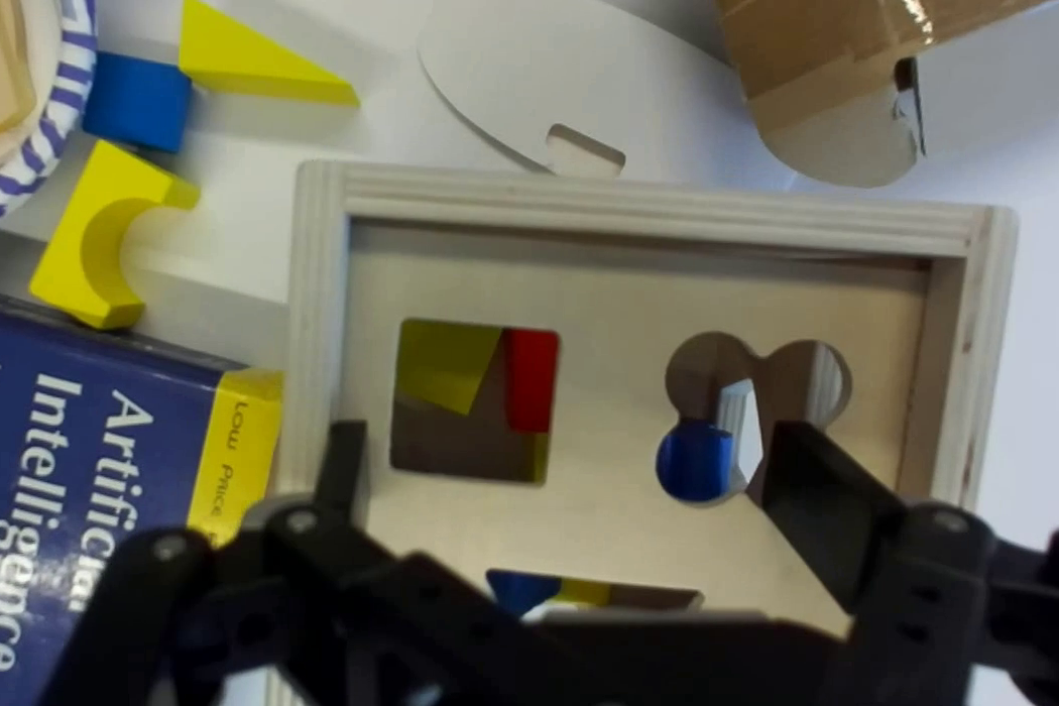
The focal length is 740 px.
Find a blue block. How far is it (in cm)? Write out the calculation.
Pixel: (138, 104)
Endpoints: (130, 143), (147, 60)
Size in pixels = √((147 − 130)² + (143 − 60)²) = 85 px
True size ≈ 2.9 cm
Depth = focal length × true size / size in pixels = 740 × 2.9 / 85 = 25.2 cm
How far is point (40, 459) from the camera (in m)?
0.252
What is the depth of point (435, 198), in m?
0.154
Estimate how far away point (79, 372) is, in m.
0.248
